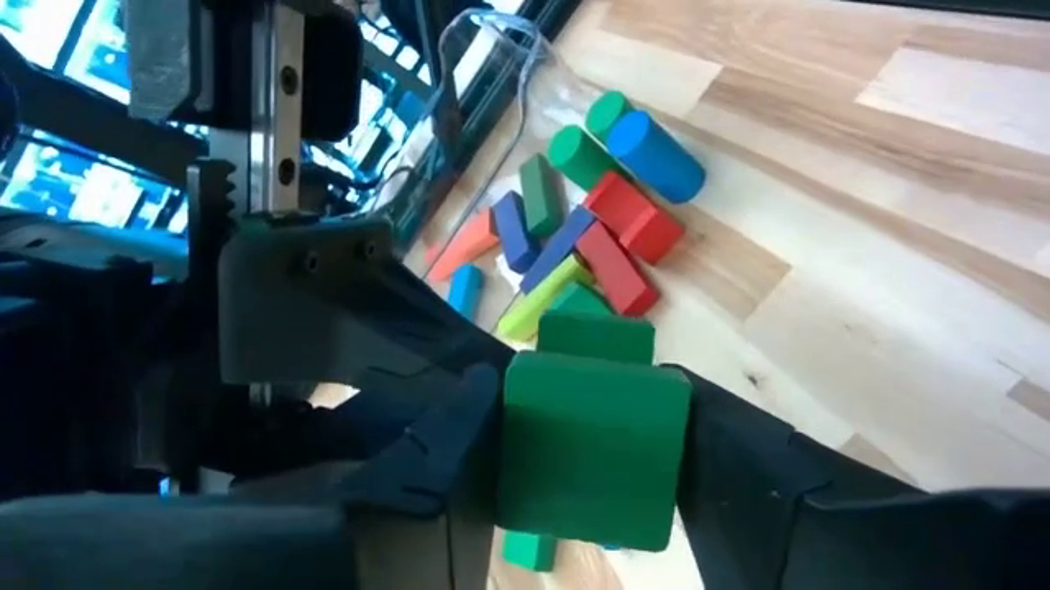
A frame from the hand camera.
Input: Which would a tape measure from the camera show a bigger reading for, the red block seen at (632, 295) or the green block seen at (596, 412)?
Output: the red block
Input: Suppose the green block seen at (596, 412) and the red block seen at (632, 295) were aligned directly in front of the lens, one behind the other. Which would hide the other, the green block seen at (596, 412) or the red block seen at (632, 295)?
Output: the green block
